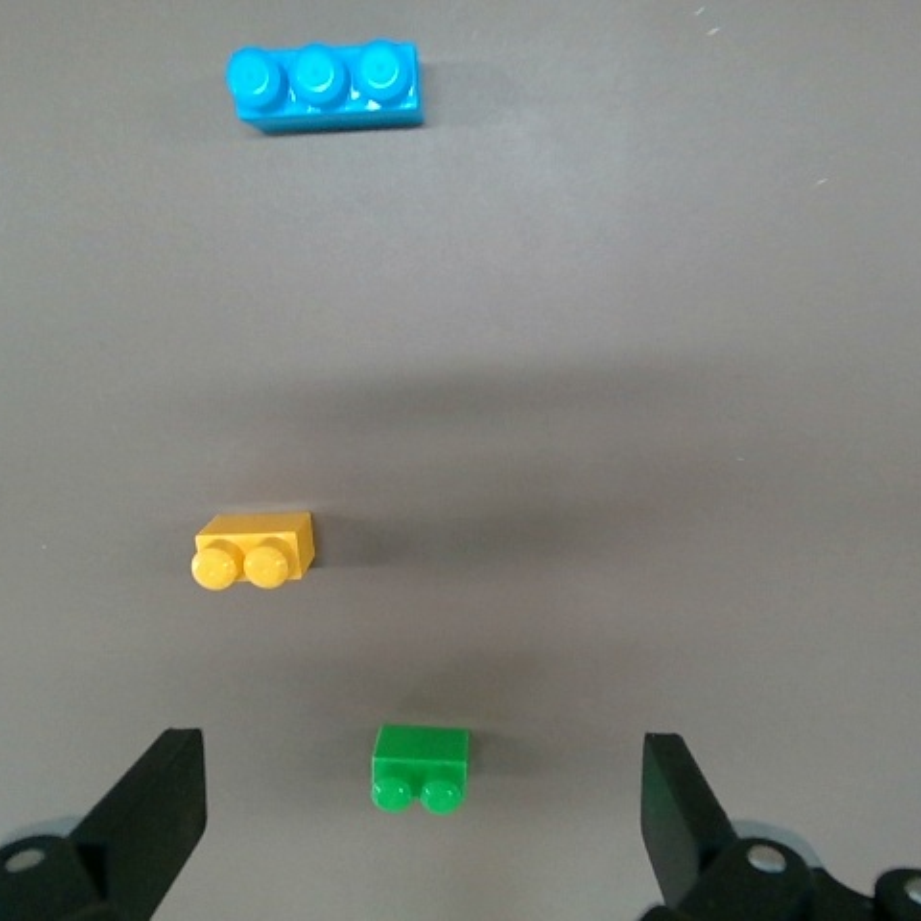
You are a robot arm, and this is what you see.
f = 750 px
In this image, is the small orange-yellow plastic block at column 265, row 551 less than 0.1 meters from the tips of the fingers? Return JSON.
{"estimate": false}
